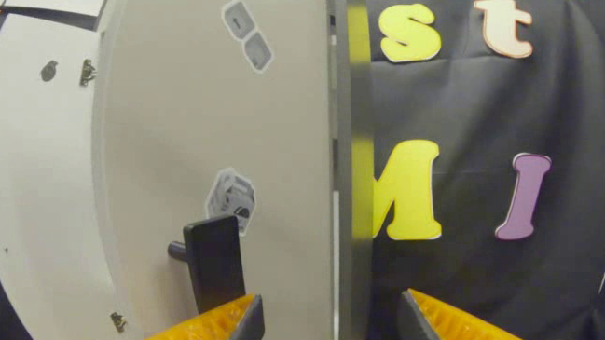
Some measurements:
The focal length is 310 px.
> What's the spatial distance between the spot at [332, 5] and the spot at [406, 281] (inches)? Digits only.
32.9
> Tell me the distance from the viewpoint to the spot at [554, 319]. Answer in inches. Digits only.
23.1
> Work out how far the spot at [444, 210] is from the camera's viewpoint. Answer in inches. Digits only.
29.6
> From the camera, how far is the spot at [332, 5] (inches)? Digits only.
11.8
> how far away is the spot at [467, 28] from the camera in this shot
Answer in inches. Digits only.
27.4
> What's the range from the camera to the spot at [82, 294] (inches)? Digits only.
16.3
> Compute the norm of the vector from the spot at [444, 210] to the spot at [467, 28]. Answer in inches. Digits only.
24.8
